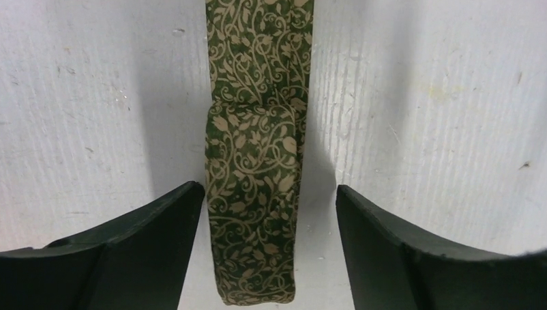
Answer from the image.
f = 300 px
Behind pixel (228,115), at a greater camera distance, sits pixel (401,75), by 2.7 cm.
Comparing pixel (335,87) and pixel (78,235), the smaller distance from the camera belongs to pixel (78,235).
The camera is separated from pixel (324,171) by 15.4 cm.
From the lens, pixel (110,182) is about 14.8 cm away.
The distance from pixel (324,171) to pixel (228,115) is 6.5 cm.
